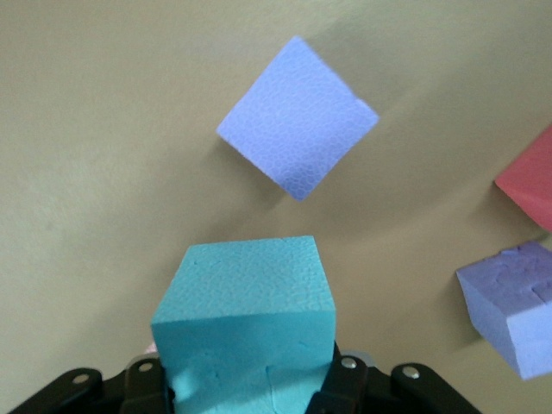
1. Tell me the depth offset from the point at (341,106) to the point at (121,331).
11.7 cm.
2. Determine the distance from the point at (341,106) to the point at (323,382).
12.0 cm.
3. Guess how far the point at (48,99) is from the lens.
21.5 cm.
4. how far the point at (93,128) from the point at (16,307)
16.7 cm.
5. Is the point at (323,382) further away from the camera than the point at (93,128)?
No.
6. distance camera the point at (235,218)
24.5 cm.
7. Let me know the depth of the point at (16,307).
26.8 cm.
